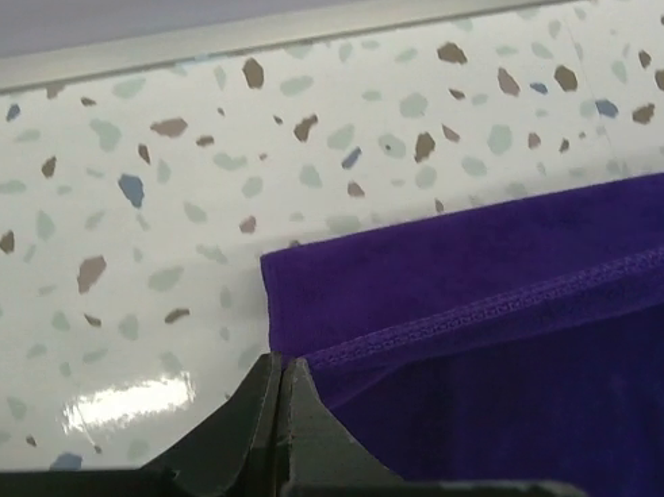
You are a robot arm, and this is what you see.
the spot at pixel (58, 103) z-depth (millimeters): 310
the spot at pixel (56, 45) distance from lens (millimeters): 319
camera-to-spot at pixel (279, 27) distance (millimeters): 341
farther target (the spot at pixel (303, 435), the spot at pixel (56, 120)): spot at pixel (56, 120)
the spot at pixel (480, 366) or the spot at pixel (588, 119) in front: spot at pixel (480, 366)
